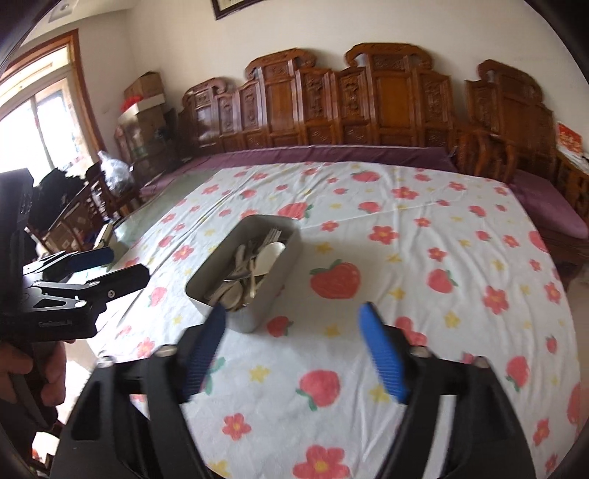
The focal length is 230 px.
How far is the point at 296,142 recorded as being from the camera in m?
1.359

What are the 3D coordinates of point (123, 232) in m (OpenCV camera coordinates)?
(-0.631, -0.059, 0.668)

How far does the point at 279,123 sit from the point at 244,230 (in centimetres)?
119.1

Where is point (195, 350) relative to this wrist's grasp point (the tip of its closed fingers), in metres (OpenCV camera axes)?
(-0.038, 0.001, -0.056)

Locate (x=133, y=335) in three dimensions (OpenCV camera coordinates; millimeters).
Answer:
(-293, 160, 318)

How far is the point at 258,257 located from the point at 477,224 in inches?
18.39

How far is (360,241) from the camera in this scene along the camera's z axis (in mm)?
404

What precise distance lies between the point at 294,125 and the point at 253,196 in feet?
3.083

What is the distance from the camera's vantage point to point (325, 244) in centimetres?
41.6

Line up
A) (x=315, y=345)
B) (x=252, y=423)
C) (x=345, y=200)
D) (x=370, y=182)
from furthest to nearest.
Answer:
1. (x=370, y=182)
2. (x=345, y=200)
3. (x=315, y=345)
4. (x=252, y=423)

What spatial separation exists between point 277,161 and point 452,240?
3.302 feet

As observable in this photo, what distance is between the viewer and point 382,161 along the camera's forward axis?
945 mm

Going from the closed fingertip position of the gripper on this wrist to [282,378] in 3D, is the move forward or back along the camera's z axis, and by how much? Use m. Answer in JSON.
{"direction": "forward", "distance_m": 0.115}

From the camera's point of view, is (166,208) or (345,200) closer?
(345,200)

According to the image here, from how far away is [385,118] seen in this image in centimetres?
105.4

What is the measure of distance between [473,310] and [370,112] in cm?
121.1

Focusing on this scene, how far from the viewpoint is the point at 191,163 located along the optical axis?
1601 mm

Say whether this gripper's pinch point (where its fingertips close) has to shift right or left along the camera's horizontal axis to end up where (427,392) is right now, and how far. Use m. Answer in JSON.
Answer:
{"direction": "right", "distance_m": 0.041}

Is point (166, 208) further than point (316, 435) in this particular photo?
Yes

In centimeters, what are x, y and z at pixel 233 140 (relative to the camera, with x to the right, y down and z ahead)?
(-44.7, -80.9, 153.2)

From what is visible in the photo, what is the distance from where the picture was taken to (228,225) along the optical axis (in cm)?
53.0

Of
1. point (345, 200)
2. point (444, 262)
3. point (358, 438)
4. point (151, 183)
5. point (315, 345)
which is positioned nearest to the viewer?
point (358, 438)

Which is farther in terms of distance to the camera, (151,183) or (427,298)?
(151,183)

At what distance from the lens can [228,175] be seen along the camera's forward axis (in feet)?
2.675

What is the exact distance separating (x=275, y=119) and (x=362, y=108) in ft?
1.885

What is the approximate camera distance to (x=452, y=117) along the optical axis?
33.75 inches

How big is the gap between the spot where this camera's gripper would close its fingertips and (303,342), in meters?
0.173
